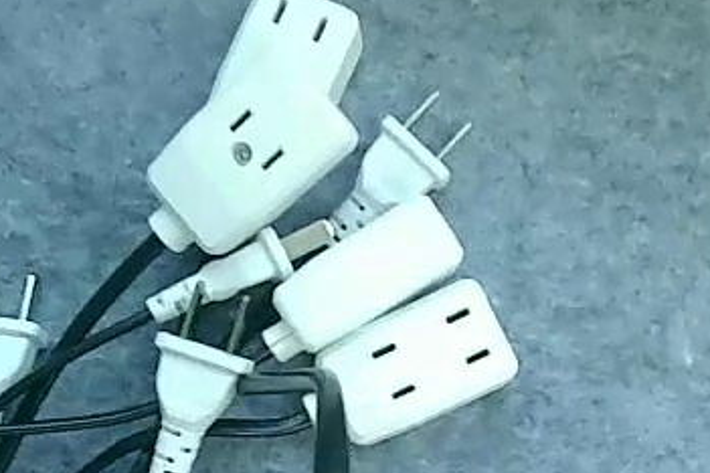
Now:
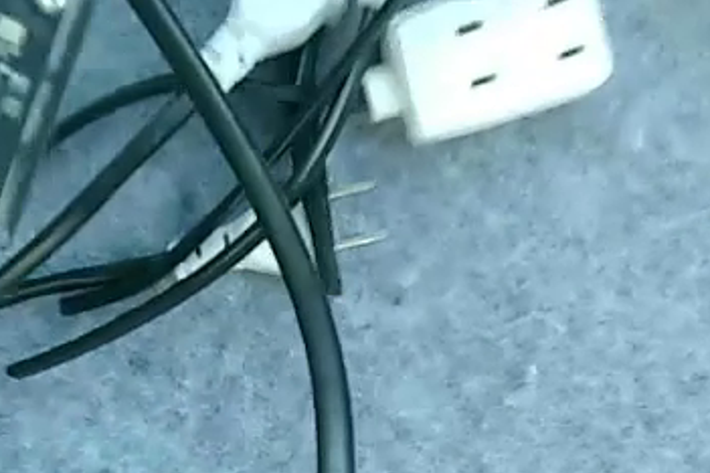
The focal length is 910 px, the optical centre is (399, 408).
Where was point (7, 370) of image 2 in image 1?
out of view
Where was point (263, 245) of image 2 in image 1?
out of view
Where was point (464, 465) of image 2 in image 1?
out of view
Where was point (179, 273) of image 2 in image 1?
out of view
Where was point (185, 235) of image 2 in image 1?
out of view
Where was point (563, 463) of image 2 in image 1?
out of view
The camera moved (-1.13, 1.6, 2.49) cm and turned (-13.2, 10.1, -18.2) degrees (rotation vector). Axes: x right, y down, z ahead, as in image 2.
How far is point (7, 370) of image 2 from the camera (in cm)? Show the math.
Same point in image 1: out of view, so can't triangulate
Depth by eye ≈ 22.4 cm
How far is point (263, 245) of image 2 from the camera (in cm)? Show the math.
Same point in image 1: out of view, so can't triangulate
Depth by eye ≈ 21.6 cm
